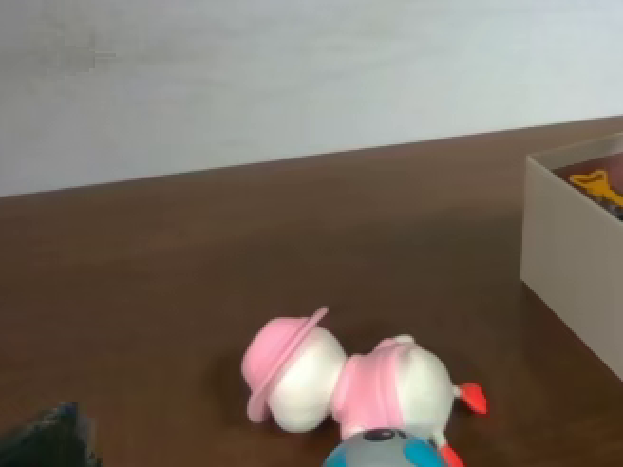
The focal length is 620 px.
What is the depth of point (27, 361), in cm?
38.1
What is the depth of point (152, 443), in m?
0.318
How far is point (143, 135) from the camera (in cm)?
59.4
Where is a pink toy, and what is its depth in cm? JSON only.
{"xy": [384, 390], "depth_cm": 28.4}
